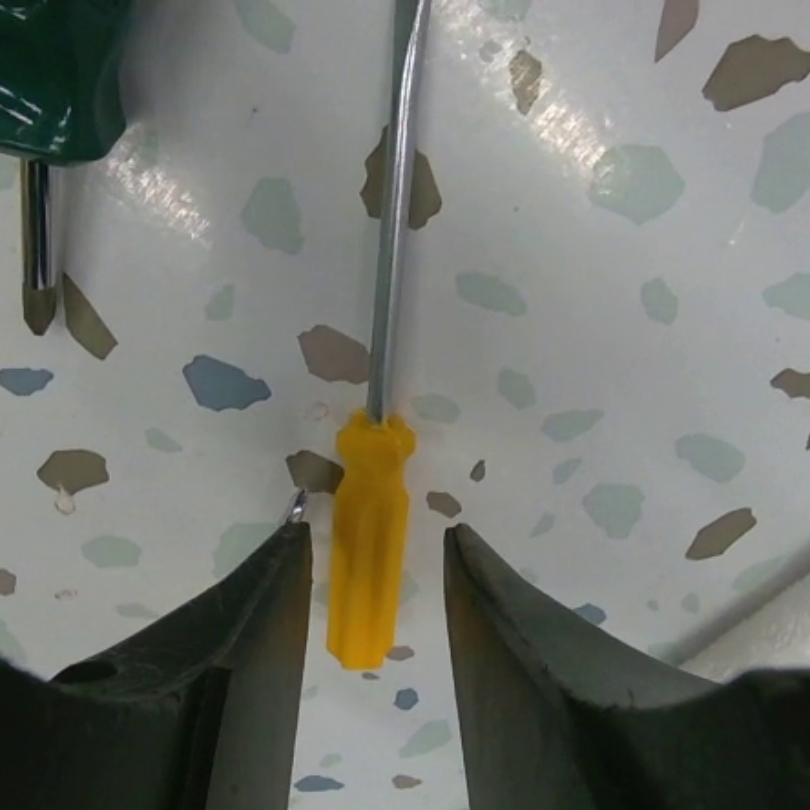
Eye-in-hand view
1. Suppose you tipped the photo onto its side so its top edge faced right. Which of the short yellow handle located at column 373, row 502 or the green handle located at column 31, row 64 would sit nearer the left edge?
The short yellow handle.
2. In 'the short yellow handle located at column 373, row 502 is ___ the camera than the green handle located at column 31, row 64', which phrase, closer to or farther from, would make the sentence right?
Farther from.
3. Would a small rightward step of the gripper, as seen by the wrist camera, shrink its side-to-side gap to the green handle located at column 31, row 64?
No.
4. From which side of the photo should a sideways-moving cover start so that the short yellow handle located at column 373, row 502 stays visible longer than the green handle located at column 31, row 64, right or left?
Left.
